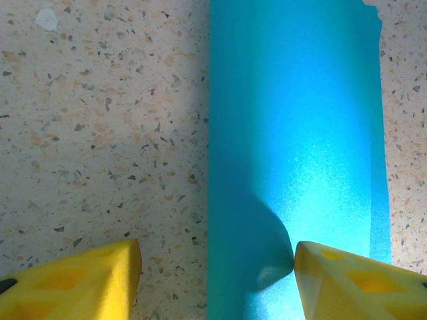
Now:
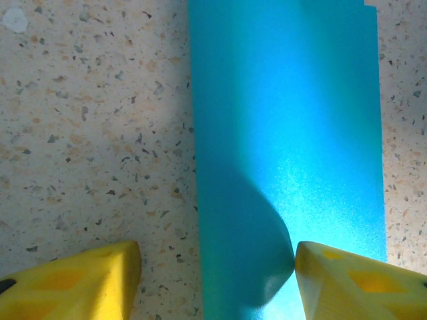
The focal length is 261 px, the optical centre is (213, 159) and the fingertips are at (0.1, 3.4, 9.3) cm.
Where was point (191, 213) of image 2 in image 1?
[206, 197]
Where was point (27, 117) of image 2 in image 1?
[56, 106]
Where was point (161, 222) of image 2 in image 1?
[178, 206]
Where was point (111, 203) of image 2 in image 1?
[131, 188]
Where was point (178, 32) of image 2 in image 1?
[193, 30]
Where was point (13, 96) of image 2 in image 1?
[44, 87]
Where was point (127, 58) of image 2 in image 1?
[147, 53]
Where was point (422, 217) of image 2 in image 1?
[424, 205]
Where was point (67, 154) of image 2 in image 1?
[91, 141]
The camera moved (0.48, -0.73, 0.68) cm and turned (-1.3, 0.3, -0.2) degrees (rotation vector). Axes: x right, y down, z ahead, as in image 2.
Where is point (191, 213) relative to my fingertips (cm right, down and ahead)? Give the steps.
Same point in image 1: (206, 197)
Lens distortion: small
Without the rotation = (206, 197) rotated by (1.3, -0.3, 0.2) degrees = (205, 191)
Disparity in y = 191 - 213 = -22 px
Pixels from centre = 191 - 159 = 32 px
Depth = (focal length * move down - pixels from centre * move ahead) / disparity = (261 * (-0.73) - 32 * 0.68) / (-22) = (-190.53 - 21.76) / (-22) = -212.29 / (-22) = 9.6 cm
Right of the camera = (x - centre x) * depth / focal length = (191 - 213) * 9.6 / 261 = -0.8 cm
Down from the camera = (y - centre y) * depth / focal length = (213 - 159) * 9.6 / 261 = 2.0 cm
From the fingertips = (right, down, depth) - fingertips = (-0.8, 2.0, 9.6) - (0.1, 3.4, 9.3) = (-0.9, -1.4, 0.3) cm
Would closing now pinch that exact spot? maybe
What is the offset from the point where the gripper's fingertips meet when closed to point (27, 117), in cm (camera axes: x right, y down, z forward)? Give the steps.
Same point in image 1: (56, 106)
Lens distortion: small
Without the rotation = (56, 106) rotated by (1.3, -0.3, 0.2) degrees = (54, 99)
Disparity in x = 54 - 27 = 27 px
Pixels from centre = 54 - 213 = -159 px
Depth = (focal length * move right - pixels from centre * move ahead) / disparity = (261 * 0.48 - (-159) * 0.68) / 27 = (125.28 - (-108.12)) / 27 = 233.4 / 27 = 8.6 cm
Right of the camera = (x - centre x) * depth / focal length = (27 - 213) * 8.6 / 261 = -6.1 cm
Down from the camera = (y - centre y) * depth / focal length = (117 - 159) * 8.6 / 261 = -1.4 cm
From the fingertips = (right, down, depth) - fingertips = (-6.1, -1.4, 8.6) - (0.1, 3.4, 9.3) = (-6.2, -4.8, -0.7) cm
Would closing now pinch that exact spot? no
